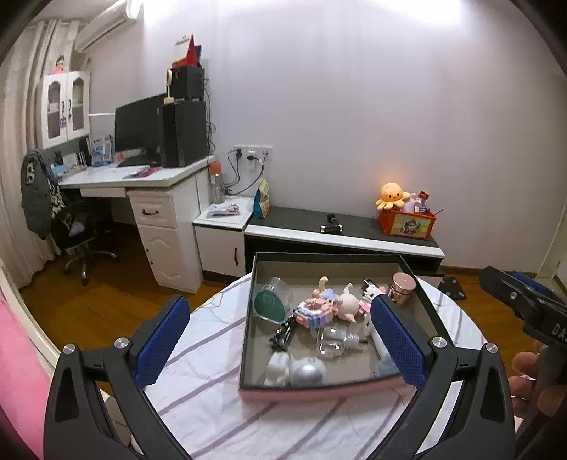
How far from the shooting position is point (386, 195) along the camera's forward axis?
1.135 m

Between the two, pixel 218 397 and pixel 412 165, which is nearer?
pixel 218 397

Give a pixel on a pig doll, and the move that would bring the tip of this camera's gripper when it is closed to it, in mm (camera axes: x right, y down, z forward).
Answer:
[347,301], offset (103, 66, 171)

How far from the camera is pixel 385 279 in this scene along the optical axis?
1.278 feet

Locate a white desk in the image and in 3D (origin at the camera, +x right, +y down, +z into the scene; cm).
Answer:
(141, 176), at (-70.7, -29.2, 94.4)

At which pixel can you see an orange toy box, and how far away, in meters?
(407,222), 1.122 meters

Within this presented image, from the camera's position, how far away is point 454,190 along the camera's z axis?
1.150m

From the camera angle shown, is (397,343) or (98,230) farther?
(98,230)

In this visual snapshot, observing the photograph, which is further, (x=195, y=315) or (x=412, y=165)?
(x=412, y=165)

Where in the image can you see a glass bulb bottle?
(333, 341)

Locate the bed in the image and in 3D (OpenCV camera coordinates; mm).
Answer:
[212,389], at (-81, 192, 209)

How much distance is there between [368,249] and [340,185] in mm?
463

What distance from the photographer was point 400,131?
1071 millimetres

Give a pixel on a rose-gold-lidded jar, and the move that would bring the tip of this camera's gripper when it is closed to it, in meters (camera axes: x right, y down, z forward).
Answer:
[402, 288], offset (0.199, 0.055, 0.172)

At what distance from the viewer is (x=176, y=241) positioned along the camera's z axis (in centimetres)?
105.9

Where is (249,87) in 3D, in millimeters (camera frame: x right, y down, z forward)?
(-172, -873, 1089)

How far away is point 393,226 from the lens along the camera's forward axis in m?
1.152

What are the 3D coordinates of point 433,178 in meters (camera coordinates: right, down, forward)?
(1.036, -0.363, 1.157)

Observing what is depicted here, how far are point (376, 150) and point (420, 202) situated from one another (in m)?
0.422

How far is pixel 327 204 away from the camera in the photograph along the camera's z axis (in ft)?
4.540

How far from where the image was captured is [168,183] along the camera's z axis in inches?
35.27

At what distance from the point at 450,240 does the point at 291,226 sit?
1.287m

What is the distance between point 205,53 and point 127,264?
63.85 inches
